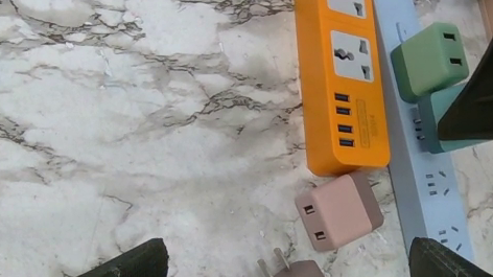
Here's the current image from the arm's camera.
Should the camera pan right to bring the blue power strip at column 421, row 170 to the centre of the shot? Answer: yes
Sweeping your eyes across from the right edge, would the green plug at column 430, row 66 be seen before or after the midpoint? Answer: before
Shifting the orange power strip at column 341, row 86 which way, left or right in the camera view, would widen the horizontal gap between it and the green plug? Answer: left
